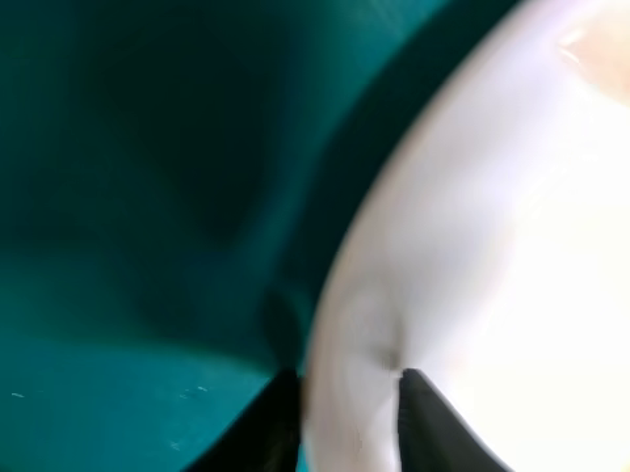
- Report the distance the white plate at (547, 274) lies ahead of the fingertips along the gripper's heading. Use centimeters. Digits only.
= 2
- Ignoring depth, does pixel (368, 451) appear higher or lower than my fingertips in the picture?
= lower
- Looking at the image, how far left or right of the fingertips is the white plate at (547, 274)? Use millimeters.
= right by 51
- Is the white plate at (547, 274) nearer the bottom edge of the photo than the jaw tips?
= no
